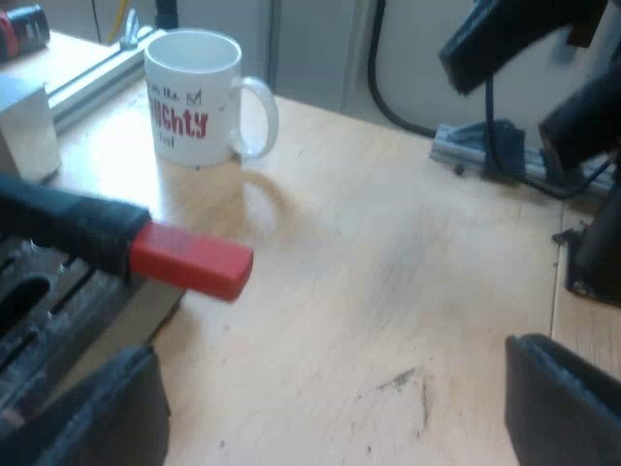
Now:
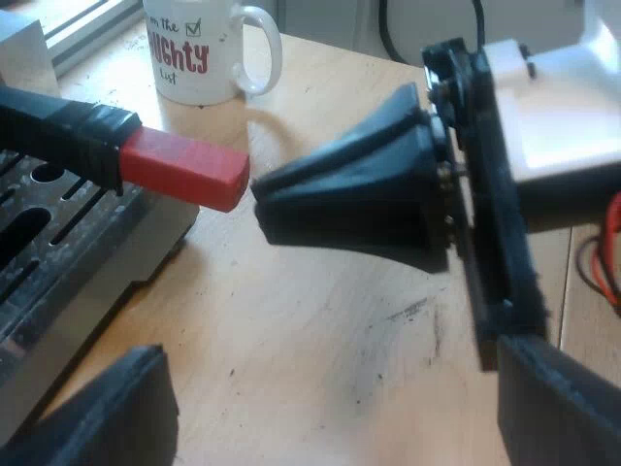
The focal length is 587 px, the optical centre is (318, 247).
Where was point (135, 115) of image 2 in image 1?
[145, 212]
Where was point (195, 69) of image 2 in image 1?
[194, 134]
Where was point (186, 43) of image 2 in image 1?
[186, 111]
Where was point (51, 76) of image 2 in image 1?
[52, 136]
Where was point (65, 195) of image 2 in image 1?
[65, 262]
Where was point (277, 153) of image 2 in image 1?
[271, 215]
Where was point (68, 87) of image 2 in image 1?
[67, 146]
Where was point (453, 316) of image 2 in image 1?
[440, 386]
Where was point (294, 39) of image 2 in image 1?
[287, 102]
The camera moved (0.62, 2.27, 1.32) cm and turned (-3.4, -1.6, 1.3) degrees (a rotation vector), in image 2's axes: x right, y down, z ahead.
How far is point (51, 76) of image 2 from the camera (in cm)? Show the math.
Match in image 1: (52, 136)
Lens distortion: small
Corrected for the turn = (52, 136) rotated by (3.4, 1.6, -1.3) degrees = (65, 107)
Parallax in y = 107 − 76 = 31 px
Pixels from centre = 107 − 247 = -140 px
Depth = (focal length × move down − pixels from centre × move ahead) ÷ parallax = (587 × 2.27 − (-140) × 1.32) ÷ 31 = (1332.49 − (-184.8)) ÷ 31 = 1517.29 ÷ 31 = 48.9 cm
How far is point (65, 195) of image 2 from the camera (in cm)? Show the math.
Match in image 1: (65, 262)
Lens distortion: small
Corrected for the turn = (65, 262) rotated by (3.4, 1.6, -1.3) degrees = (84, 233)
Parallax in y = 233 − 195 = 38 px
Pixels from centre = 233 − 247 = -14 px
Depth = (focal length × move down − pixels from centre × move ahead) ÷ parallax = (587 × 2.27 − (-14) × 1.32) ÷ 38 = (1332.49 − (-18.48)) ÷ 38 = 1350.97 ÷ 38 = 35.6 cm
